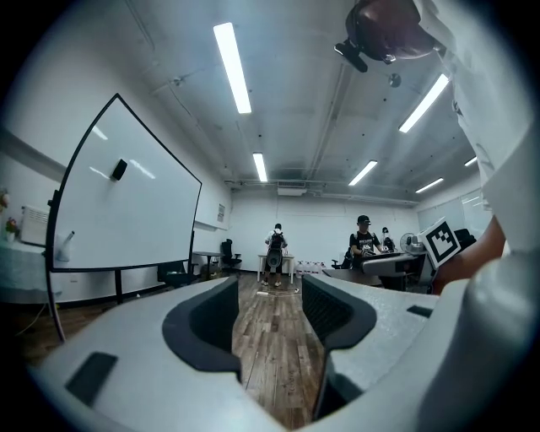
Of the point at column 263, row 308 and the point at column 224, row 234, the camera is closer to the point at column 263, row 308.
The depth of the point at column 327, row 207 minus the depth of the point at column 347, row 115 comes out to 2.63 metres.
The camera's distance to the point at column 296, row 164 is greater than its distance to the point at column 290, row 119 by 1.54 metres.
From the point at column 263, row 308 to the point at column 296, row 164 it is 3.86 metres.
The point at column 254, row 272 sits 4.46 metres from the camera.
A string stretched from the point at column 347, row 115 to the point at column 327, row 207 would measure 3.28 metres.
